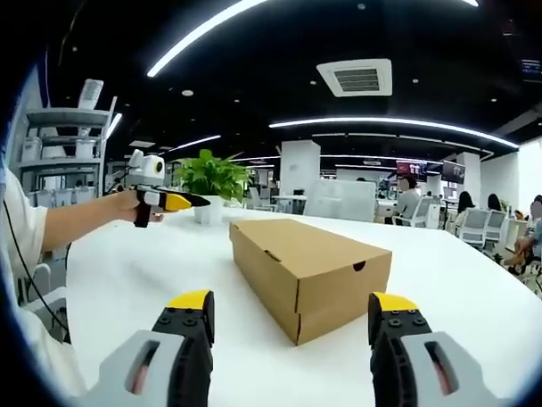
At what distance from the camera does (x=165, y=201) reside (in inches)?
11.84

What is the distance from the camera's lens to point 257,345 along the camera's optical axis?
16.6cm

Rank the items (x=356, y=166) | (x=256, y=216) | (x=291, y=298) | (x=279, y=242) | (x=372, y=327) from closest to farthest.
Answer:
(x=372, y=327)
(x=291, y=298)
(x=279, y=242)
(x=256, y=216)
(x=356, y=166)

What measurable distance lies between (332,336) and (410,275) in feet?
0.878

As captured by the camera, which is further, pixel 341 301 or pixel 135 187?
pixel 135 187

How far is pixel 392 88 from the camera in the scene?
81.97 inches

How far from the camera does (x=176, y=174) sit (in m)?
0.820

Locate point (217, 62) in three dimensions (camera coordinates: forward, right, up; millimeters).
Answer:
(2039, -810, 2004)

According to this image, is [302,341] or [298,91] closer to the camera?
[302,341]

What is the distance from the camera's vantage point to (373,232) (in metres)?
0.731

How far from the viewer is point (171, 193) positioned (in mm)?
308

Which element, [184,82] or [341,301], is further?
[184,82]

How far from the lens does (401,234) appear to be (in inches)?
26.84

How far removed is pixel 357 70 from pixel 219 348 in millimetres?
2698

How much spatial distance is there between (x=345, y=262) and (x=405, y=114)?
13.322 feet

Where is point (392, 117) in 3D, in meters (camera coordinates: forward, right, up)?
(2.990, 2.483, 1.832)

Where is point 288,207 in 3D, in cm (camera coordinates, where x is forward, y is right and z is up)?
(417.3, 38.9, -8.9)

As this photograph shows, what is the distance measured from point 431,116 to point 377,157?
221.1 cm

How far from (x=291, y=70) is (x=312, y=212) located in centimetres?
224.3

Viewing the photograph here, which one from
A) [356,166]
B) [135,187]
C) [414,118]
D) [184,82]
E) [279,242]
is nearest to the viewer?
[279,242]

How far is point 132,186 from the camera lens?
31.5cm

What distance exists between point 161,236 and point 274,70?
2.702 metres

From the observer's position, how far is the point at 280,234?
1.071 ft
